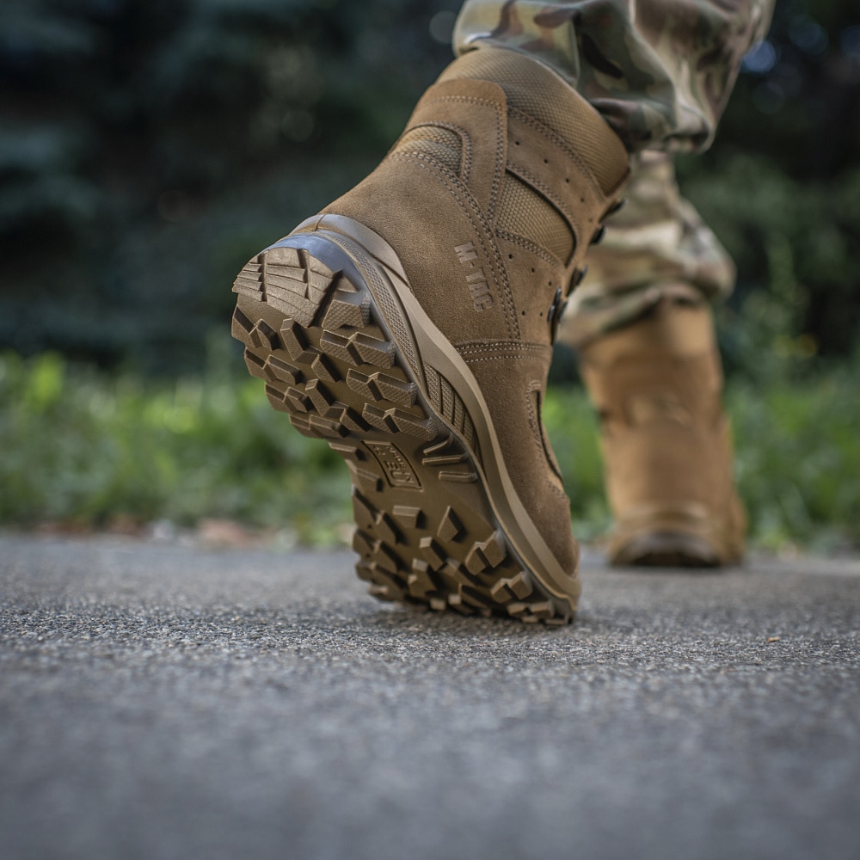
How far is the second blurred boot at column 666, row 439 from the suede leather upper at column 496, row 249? 0.390 meters.
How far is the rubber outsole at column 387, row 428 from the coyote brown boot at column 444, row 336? 0.052 meters.
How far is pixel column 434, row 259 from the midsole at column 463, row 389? 0.063 meters.
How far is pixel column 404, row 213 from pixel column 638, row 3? 0.181 meters.
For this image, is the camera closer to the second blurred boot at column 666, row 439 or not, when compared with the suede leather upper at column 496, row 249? No.
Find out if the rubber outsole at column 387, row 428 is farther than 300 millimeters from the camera Yes.
